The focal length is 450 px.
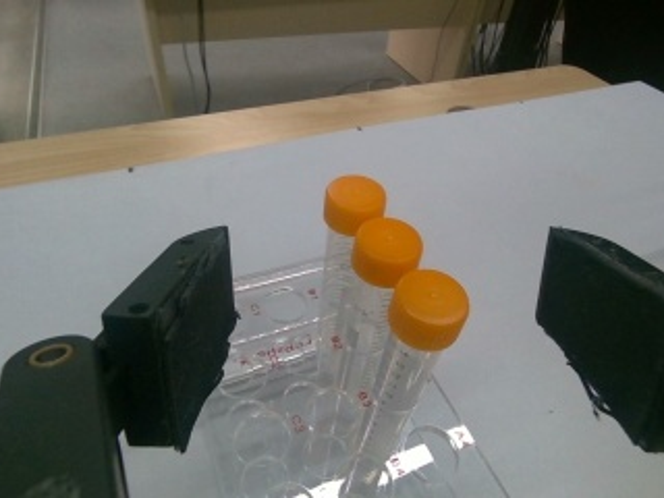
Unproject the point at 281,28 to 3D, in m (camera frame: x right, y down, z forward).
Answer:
(-0.165, -0.720, 1.466)

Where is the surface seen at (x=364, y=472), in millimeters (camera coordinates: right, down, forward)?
(10, 70, 140)

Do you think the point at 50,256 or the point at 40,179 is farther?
the point at 40,179

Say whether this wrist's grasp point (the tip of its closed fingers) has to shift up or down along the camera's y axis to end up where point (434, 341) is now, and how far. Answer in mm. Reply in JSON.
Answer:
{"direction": "down", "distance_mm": 22}

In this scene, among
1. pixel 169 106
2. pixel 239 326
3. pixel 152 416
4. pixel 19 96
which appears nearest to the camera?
pixel 152 416

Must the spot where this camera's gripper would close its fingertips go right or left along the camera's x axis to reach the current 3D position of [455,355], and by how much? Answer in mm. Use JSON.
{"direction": "right", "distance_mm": 57}

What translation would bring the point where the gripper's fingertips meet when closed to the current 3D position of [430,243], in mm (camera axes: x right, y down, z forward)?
(57, -6, 203)

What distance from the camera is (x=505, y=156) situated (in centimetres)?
40.4

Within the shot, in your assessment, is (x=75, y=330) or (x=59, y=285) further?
(x=59, y=285)

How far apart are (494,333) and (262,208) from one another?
0.178m

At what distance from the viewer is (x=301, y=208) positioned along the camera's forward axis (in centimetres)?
33.0

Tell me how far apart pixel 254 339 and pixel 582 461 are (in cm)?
17.0

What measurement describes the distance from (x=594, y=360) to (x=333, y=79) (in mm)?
2135

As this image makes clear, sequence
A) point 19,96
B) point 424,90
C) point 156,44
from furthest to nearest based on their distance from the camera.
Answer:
1. point 19,96
2. point 156,44
3. point 424,90

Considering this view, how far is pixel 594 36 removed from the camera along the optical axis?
1262 mm

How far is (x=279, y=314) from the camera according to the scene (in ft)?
0.575

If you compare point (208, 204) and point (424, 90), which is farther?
point (424, 90)

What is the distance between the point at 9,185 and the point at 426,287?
36.7cm

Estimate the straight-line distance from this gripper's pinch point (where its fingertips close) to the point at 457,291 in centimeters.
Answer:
2.6

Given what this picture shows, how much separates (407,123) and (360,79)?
178.9 centimetres

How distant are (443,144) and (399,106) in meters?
0.112

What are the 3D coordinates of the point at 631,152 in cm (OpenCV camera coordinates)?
(28.9, -9.3, 42.6)

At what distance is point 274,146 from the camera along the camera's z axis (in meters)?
0.386

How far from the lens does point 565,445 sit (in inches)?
8.57

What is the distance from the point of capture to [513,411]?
0.228 metres

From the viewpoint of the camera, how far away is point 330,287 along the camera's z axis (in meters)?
0.171

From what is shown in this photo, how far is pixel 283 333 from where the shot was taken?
170mm
